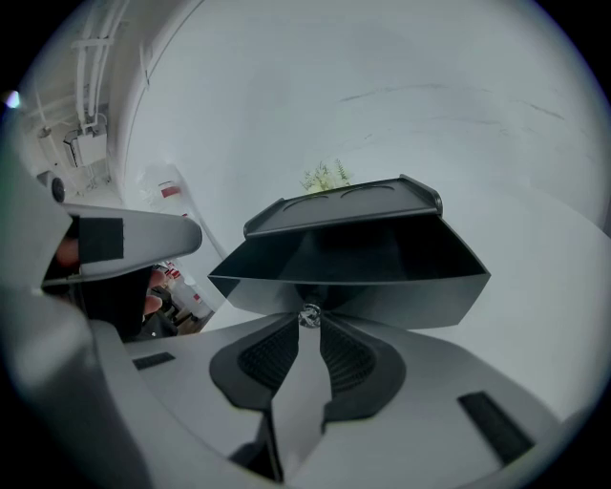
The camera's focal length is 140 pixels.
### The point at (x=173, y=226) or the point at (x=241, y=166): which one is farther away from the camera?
point at (x=241, y=166)

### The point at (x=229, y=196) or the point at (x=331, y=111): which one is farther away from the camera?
point at (x=229, y=196)

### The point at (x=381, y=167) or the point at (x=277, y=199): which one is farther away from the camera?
point at (x=277, y=199)

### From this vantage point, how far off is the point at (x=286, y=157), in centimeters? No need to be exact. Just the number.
50

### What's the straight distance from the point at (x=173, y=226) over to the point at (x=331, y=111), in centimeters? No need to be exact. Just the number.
53

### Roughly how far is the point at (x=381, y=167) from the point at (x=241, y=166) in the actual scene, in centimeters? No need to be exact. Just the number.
58

